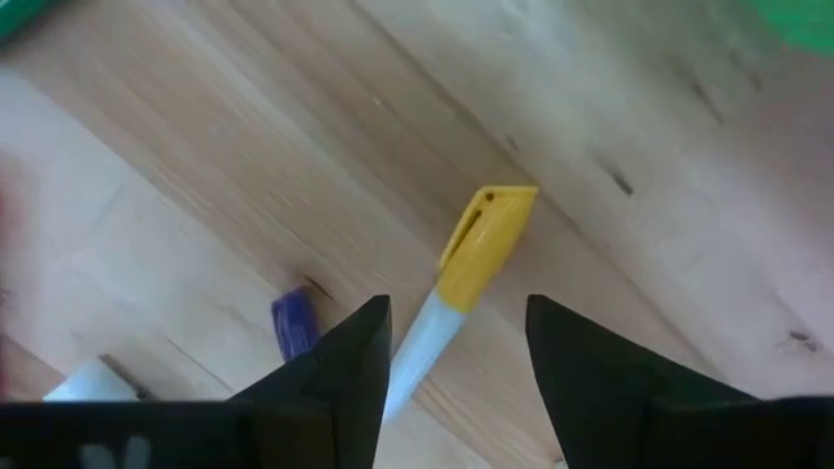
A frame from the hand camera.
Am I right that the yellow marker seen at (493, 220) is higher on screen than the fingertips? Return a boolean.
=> True
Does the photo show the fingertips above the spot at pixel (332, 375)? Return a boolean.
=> True
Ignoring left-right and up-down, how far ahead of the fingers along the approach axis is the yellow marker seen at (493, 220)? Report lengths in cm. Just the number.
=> 0.7
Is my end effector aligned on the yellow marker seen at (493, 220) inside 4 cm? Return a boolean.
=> True
